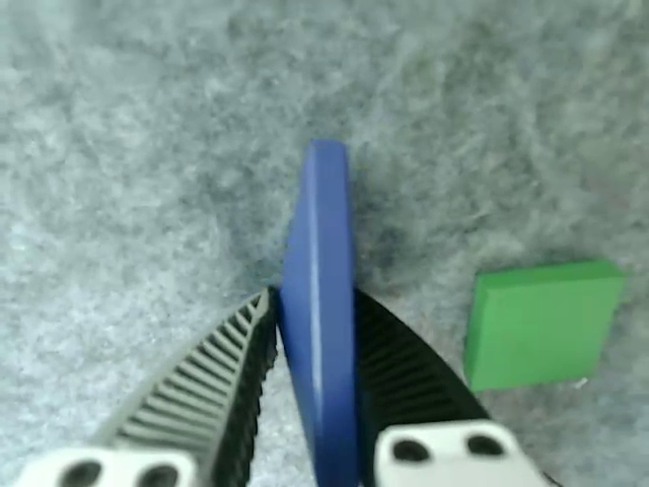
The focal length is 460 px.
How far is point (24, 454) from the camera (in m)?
0.139
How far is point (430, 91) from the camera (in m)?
0.092
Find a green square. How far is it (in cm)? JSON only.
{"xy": [543, 325], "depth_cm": 11.9}
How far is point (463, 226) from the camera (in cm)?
10.9
